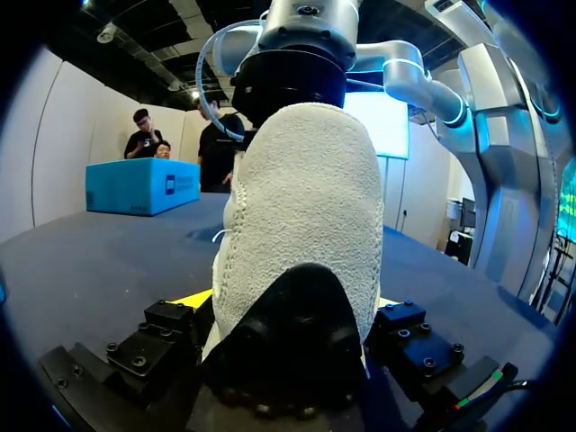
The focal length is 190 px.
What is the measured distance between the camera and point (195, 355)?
0.07m

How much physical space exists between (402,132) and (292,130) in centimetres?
174.2

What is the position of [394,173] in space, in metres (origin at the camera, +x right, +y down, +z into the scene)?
(1.401, -0.612, 2.128)

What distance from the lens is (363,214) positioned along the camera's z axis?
0.270ft

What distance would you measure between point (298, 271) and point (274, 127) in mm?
69

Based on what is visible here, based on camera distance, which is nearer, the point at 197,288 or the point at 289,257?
the point at 289,257

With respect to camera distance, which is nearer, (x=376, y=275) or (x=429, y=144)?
(x=376, y=275)

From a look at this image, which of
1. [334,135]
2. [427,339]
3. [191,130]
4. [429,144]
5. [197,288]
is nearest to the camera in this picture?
[427,339]

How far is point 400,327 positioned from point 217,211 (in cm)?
51.2

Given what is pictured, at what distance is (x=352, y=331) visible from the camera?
0.194 feet

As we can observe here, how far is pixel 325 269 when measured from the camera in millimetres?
72

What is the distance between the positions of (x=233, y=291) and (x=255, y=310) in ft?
0.06

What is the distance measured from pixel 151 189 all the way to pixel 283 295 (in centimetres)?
45.0

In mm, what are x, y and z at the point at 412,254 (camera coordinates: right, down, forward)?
(230, 61, 288)

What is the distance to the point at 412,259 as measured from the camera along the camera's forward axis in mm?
263

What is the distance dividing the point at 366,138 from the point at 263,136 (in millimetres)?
54

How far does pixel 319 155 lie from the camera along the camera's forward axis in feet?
0.28

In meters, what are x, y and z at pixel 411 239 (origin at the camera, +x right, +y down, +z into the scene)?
(0.301, 0.046, 0.385)

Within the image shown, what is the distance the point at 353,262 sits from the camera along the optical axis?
7.8 cm

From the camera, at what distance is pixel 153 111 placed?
180.8cm

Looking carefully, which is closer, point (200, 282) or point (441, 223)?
point (200, 282)

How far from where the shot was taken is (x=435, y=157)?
1.98m

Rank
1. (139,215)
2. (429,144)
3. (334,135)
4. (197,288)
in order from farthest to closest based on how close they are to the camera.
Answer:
(429,144)
(139,215)
(197,288)
(334,135)
